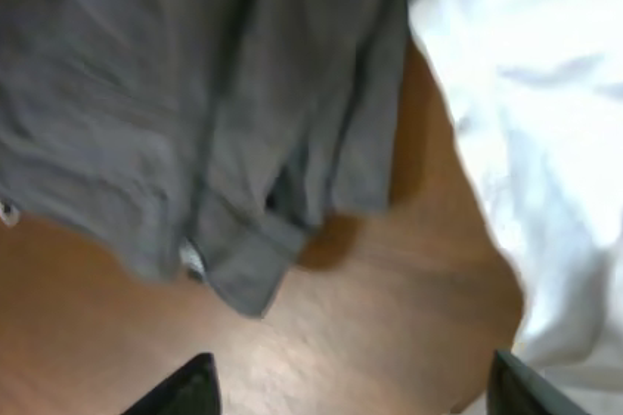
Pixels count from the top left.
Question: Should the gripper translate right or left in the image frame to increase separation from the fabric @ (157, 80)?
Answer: Right.

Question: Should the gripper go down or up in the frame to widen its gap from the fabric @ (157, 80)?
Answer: Down.

